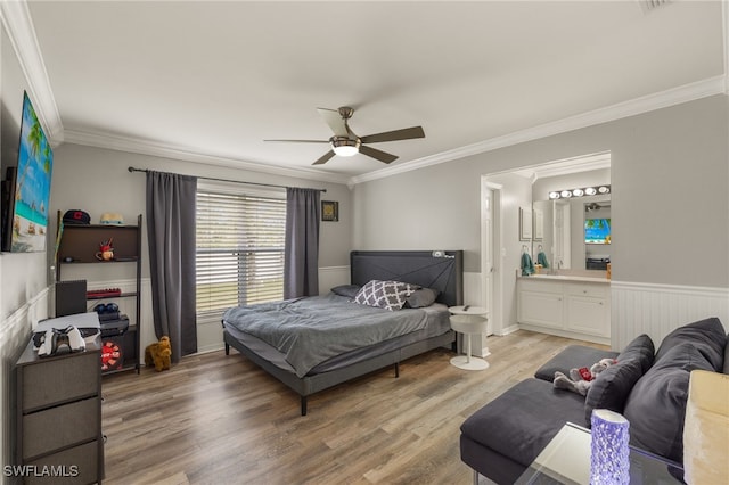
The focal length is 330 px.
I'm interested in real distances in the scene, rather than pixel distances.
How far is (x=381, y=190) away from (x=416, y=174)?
2.45ft

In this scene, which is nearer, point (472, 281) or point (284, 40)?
point (284, 40)

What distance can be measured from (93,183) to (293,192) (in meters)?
2.35

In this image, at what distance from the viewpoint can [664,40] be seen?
1.96 meters

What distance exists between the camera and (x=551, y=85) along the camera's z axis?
2518mm

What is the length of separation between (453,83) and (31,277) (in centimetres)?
336

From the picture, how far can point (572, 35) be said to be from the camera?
1912 millimetres

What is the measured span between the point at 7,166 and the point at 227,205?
8.96ft

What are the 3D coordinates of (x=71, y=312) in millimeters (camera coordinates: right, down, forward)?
(-2523, 603, 2803)

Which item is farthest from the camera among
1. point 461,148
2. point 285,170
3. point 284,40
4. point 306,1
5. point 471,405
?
point 285,170

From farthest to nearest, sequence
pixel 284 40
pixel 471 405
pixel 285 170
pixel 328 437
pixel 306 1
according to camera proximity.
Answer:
pixel 285 170, pixel 471 405, pixel 328 437, pixel 284 40, pixel 306 1

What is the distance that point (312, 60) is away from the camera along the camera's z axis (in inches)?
84.7

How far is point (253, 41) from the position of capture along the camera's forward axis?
195 centimetres

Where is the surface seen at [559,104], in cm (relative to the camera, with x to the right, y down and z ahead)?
(171, -121, 285)

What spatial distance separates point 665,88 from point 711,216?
1.06 metres

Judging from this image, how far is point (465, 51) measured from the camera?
2.05 meters

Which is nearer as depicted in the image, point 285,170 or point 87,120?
point 87,120

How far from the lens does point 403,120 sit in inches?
125

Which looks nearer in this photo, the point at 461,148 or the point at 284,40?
the point at 284,40

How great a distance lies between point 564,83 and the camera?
2.48 meters

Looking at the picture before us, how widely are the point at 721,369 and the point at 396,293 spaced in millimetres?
2813

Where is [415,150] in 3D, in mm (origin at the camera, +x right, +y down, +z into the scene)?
(658, -1190, 4227)

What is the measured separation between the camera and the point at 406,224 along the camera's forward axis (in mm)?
4953
